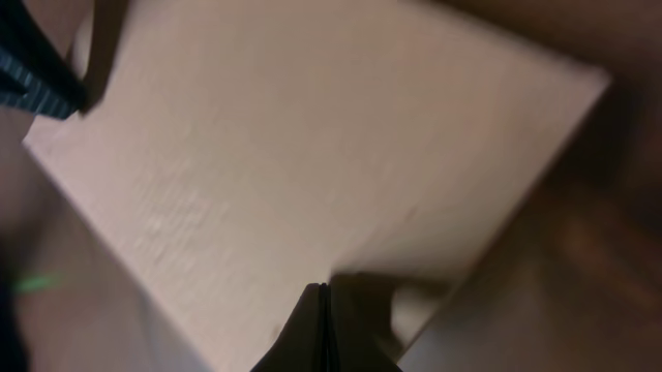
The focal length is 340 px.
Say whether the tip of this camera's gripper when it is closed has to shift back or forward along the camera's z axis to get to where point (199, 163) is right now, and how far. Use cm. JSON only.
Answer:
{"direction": "forward", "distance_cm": 2.6}

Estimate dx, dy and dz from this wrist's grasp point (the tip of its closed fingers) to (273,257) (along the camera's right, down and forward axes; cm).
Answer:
(-1.7, -1.2, 1.2)

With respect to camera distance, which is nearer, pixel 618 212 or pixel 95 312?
pixel 618 212

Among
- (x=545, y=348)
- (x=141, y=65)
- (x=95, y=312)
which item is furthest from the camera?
(x=95, y=312)

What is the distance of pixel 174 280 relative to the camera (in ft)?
0.392

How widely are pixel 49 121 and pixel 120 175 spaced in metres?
0.057

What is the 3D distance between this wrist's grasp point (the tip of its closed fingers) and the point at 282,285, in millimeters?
17

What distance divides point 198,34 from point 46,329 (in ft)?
1.088

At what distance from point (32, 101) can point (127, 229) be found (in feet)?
0.229

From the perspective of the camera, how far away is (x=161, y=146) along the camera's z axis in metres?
0.129

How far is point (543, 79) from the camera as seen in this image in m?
0.084

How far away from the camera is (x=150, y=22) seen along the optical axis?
0.458 ft

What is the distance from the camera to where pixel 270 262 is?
107mm

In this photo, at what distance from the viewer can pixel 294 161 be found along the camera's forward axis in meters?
0.108

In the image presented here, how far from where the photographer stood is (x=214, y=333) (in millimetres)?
111

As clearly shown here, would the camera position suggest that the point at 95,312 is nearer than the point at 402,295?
No

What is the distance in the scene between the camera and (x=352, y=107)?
0.102 metres

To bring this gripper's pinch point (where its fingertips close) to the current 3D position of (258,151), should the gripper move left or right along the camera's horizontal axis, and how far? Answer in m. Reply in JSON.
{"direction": "left", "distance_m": 0.023}

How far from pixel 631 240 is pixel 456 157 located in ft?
0.421

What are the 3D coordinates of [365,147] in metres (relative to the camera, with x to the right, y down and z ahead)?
(0.011, -0.011, 0.100)

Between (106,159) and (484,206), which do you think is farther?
(106,159)

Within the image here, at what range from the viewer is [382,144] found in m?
0.098

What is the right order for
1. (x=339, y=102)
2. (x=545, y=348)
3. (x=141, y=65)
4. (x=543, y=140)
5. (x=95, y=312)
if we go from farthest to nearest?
(x=95, y=312)
(x=545, y=348)
(x=141, y=65)
(x=339, y=102)
(x=543, y=140)

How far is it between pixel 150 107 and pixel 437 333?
178mm

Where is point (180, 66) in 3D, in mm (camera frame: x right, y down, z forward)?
(-58, -46, 130)

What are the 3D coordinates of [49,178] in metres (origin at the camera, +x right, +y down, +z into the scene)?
(-0.272, -0.006, 0.324)

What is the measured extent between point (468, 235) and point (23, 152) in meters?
0.439
